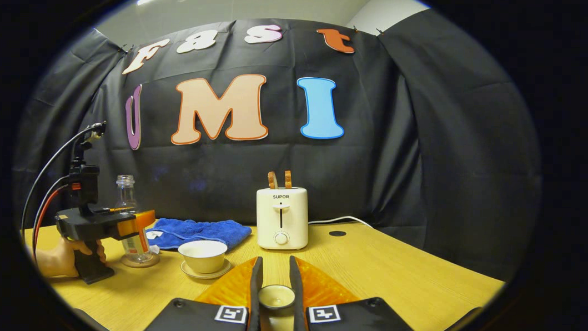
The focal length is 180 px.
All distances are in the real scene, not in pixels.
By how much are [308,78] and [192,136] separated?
1.787ft

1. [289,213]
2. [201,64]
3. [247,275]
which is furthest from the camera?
[201,64]

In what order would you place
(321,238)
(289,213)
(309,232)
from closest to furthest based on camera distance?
(289,213), (321,238), (309,232)

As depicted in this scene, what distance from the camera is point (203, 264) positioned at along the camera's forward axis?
0.22 meters

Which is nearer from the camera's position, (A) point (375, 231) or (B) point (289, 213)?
(B) point (289, 213)

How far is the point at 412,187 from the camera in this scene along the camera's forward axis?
2.029ft

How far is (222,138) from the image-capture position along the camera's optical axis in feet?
2.01

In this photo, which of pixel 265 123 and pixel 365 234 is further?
pixel 265 123

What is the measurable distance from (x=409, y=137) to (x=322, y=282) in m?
0.76

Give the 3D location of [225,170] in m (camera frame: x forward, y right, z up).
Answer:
(0.616, -0.254, -0.017)

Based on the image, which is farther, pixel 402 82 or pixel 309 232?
pixel 402 82

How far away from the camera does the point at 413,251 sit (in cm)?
30.5

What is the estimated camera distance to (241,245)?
16.98 inches

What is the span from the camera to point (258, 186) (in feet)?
2.08

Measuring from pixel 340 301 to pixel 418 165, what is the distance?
75.0 centimetres

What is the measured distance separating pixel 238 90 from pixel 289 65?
267mm

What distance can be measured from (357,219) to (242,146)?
0.54m

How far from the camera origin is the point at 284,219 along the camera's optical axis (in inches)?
15.56

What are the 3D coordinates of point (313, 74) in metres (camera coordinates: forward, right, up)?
(0.685, 0.094, 0.457)

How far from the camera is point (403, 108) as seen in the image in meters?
0.65

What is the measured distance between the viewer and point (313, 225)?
0.65 meters

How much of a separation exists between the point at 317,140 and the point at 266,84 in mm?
335

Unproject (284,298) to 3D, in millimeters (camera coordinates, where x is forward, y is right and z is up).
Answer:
(84, -4, -98)
